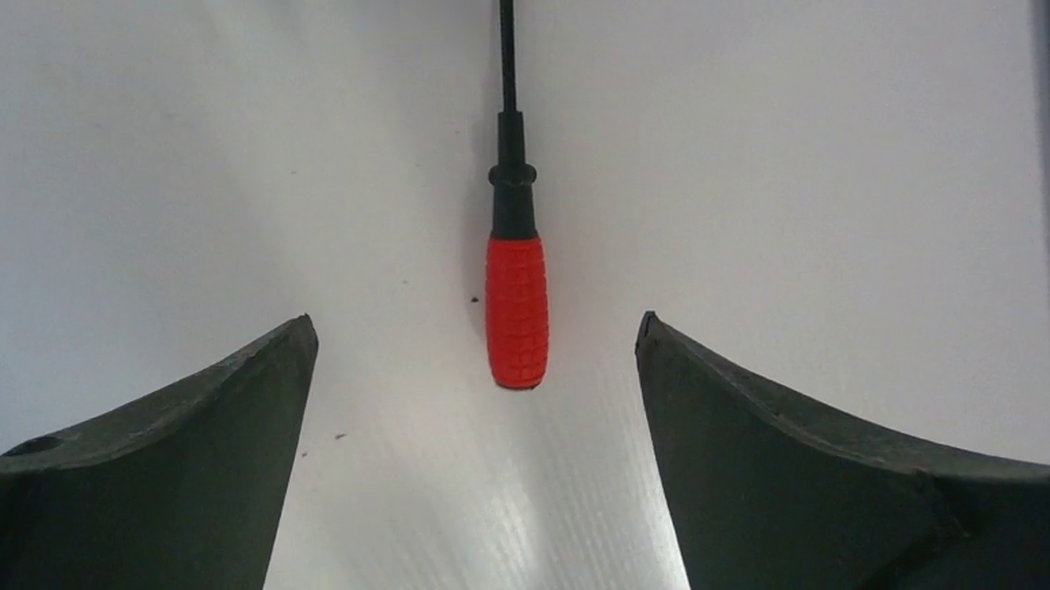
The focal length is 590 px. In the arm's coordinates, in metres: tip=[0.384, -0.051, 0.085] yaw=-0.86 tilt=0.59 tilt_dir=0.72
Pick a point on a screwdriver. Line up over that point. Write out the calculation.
Screwdriver: pixel (514, 292)
Going straight down, the gripper lands at: (477, 247)
Error right in the picture: about 0.013 m
Error up in the picture: about -0.010 m
Picture right, in the arm's axes = (cos(yaw), sin(yaw)) = (cos(-0.86), sin(-0.86)) = (0.652, -0.758)
Picture up, in the arm's axes = (-sin(yaw), cos(yaw)) = (0.758, 0.652)
Move = error right * picture right + error up * picture up = 0.013 * (0.652, -0.758) + (-0.010) * (0.758, 0.652) = (0.001, -0.016) m
Target = tip + move = (0.384, -0.051) + (0.001, -0.016) = (0.385, -0.067) m
Distance to move = sqrt(0.001^2 + (-0.016)^2) = 0.016 m
Lined up before moving (within 0.02 m)? 0.016 < 0.02, so yes
